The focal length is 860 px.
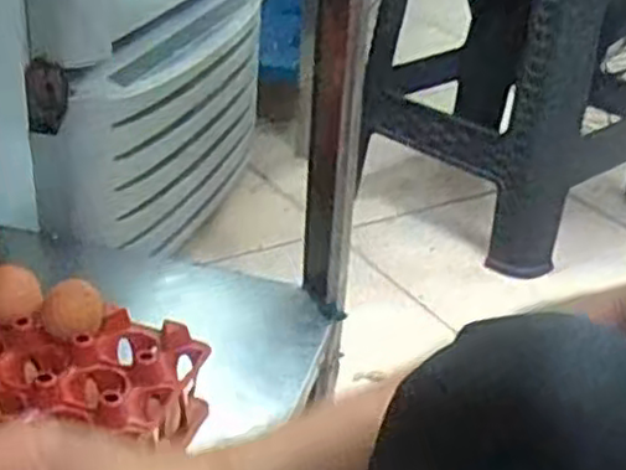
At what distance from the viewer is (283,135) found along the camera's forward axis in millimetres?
1504

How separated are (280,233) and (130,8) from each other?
407 millimetres

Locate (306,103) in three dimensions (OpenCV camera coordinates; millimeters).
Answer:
(-15, -226, 1534)

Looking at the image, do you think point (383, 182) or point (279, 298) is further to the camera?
point (383, 182)

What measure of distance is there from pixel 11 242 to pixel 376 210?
0.609 meters

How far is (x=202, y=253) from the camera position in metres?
1.167

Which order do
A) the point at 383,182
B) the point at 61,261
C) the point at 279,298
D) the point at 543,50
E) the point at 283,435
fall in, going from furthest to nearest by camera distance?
the point at 383,182 > the point at 543,50 > the point at 61,261 > the point at 279,298 > the point at 283,435

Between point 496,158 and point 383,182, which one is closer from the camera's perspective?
point 496,158

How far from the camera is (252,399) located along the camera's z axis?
2.292ft

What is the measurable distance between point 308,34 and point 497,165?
0.565 m

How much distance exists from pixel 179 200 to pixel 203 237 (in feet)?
0.347

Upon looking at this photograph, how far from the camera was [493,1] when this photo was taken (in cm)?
145.1

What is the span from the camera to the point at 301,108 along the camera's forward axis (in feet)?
5.046

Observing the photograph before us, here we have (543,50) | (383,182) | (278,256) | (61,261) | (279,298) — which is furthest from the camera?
(383,182)

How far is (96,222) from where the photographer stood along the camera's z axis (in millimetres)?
920

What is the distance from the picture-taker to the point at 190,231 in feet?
3.733

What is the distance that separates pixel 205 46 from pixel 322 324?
0.468m

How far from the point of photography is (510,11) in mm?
1495

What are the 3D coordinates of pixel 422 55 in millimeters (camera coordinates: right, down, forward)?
(165, -276, 1398)

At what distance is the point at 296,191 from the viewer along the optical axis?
1392 mm

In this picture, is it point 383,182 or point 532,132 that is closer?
point 532,132

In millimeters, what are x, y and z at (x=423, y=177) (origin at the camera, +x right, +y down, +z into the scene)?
(175, -89, 1436)

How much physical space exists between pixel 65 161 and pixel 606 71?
0.872 metres
